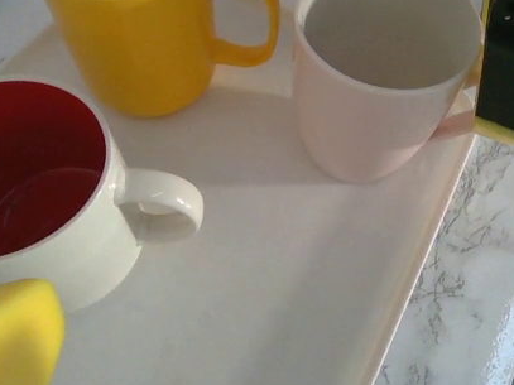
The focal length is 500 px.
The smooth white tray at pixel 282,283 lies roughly 161 mm from the fingertips.
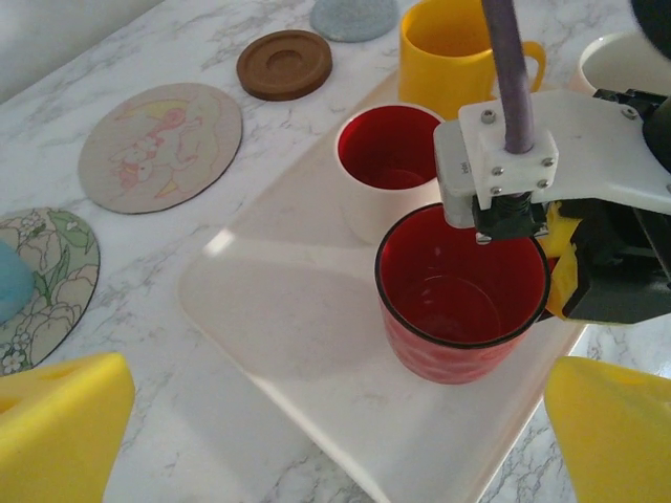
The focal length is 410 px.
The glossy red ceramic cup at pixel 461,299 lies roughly 212 mm from the fingertips.
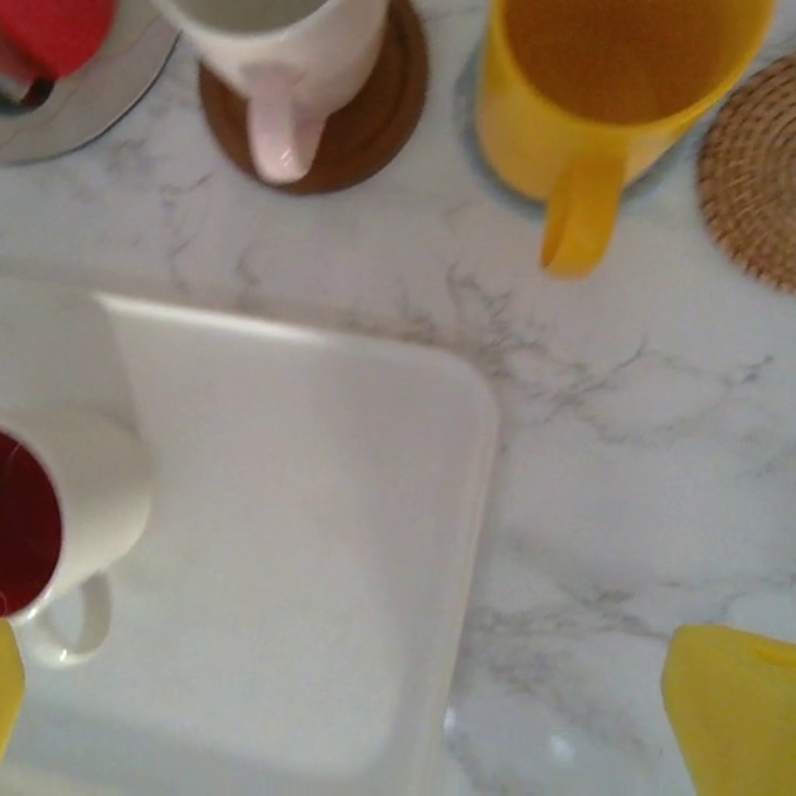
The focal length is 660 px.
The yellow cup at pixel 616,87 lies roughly 287 mm from the fingertips.
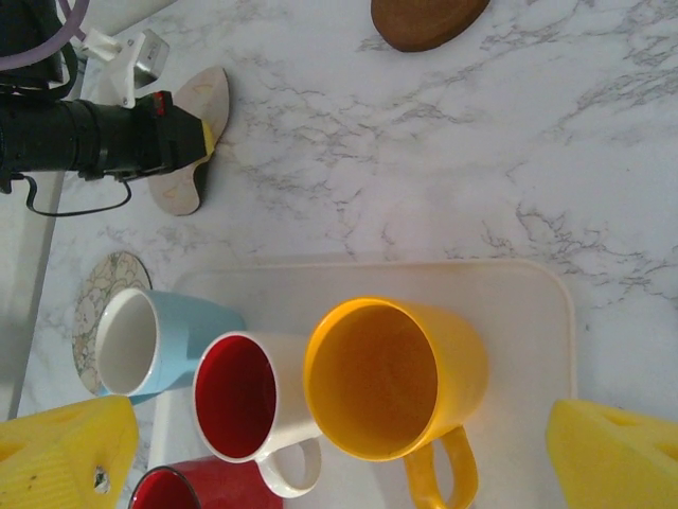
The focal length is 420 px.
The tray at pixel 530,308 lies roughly 208 mm from the fingertips.
